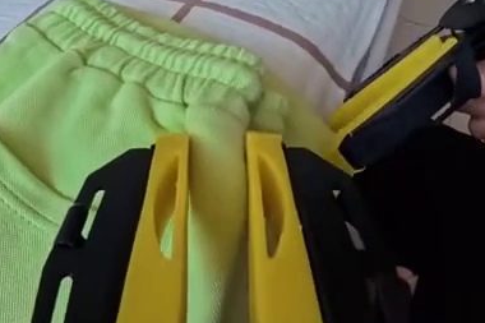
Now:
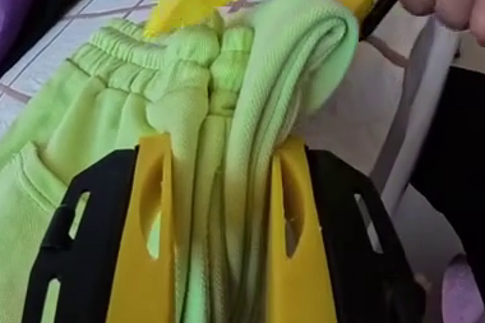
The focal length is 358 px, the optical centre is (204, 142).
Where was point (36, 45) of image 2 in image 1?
out of view
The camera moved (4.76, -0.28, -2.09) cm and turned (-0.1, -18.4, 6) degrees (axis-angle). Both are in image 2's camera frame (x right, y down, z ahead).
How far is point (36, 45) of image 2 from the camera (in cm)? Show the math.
Same point in image 1: out of view, so can't triangulate
Depth ≈ 68.9 cm
